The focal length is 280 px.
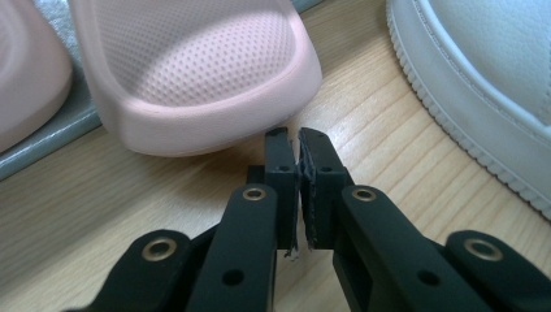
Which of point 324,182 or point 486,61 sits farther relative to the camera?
point 486,61

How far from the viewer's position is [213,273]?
0.05 meters

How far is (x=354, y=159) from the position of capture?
12.7cm

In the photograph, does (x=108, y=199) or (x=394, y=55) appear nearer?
(x=108, y=199)

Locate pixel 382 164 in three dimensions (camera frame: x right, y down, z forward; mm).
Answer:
(49, 4, 126)

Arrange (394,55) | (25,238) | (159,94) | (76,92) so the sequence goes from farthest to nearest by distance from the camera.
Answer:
(394,55)
(76,92)
(25,238)
(159,94)

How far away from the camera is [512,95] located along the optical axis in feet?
0.35

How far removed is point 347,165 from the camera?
125mm

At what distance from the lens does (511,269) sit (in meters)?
0.05

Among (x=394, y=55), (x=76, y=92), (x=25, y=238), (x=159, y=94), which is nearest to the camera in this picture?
(x=159, y=94)

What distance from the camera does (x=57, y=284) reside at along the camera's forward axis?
9.8 cm

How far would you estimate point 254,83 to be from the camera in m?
0.08

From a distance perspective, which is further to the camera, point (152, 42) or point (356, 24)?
point (356, 24)

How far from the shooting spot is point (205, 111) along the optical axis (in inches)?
2.97

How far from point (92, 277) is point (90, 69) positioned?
72mm

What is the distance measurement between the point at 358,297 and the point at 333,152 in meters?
0.04

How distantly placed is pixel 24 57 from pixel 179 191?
0.249ft

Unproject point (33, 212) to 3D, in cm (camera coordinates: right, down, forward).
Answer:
(-9.4, 2.2, 10.8)

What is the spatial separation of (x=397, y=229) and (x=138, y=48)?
0.08 meters

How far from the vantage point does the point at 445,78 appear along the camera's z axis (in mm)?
128

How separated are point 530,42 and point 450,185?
6.0 cm

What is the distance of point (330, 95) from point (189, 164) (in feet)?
0.25

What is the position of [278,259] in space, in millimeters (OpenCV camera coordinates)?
(2, 39, 105)
